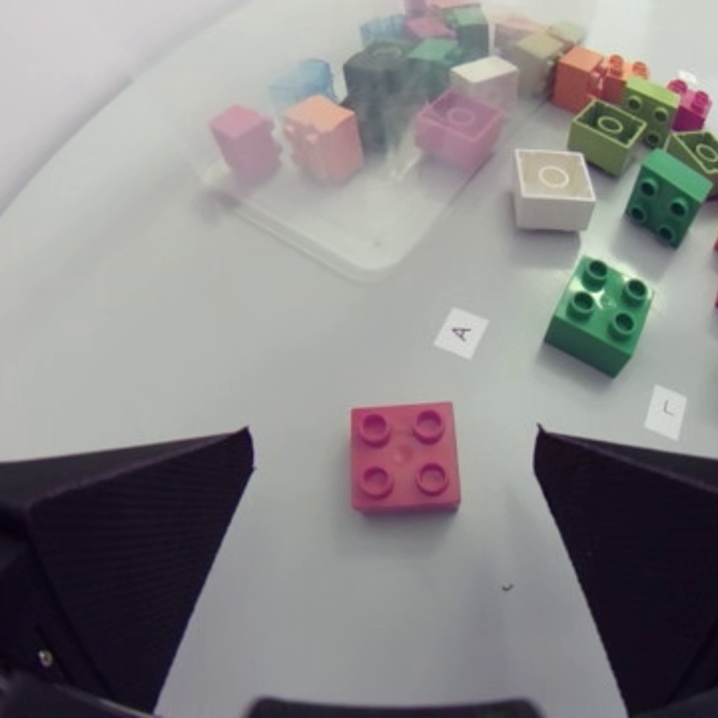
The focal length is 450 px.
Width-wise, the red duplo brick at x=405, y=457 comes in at 3.2 cm.
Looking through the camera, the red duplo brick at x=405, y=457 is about 12.8 cm away.
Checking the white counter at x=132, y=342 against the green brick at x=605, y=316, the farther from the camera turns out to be the white counter.
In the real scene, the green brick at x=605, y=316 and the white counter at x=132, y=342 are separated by 19.7 cm, point to point.
